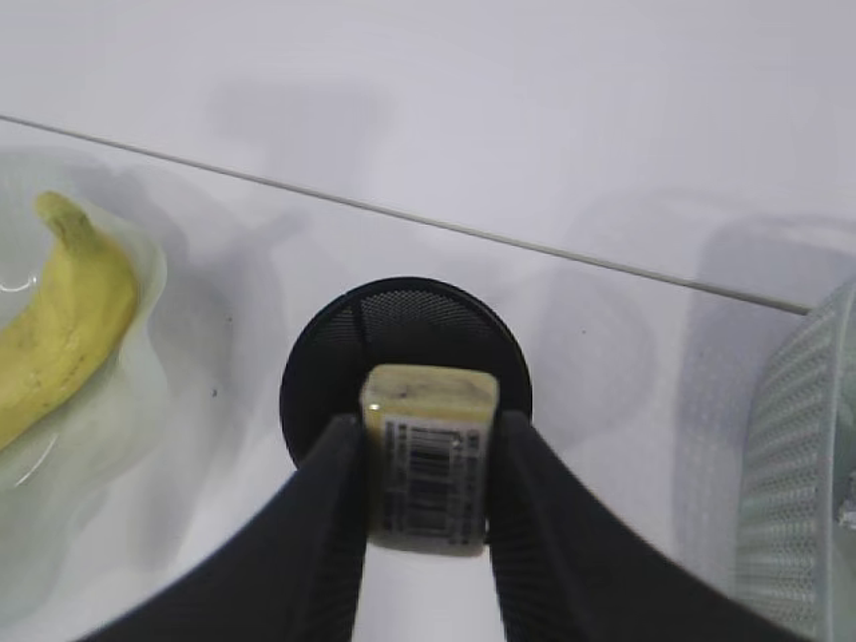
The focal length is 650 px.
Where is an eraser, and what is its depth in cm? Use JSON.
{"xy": [428, 456], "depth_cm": 10.7}
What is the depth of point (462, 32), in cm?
40.1
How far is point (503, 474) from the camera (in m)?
0.100
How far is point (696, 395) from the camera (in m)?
0.323
